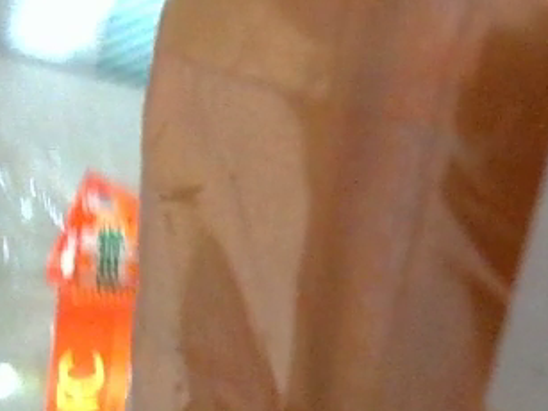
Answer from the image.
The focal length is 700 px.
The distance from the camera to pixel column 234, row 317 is 6 cm.
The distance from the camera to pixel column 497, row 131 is 5 cm.
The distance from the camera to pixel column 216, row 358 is 6 cm.
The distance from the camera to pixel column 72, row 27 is 47 cm.
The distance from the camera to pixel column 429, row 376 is 5 cm.
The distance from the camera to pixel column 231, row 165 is 6 cm.
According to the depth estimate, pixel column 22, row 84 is 46 cm from the camera.
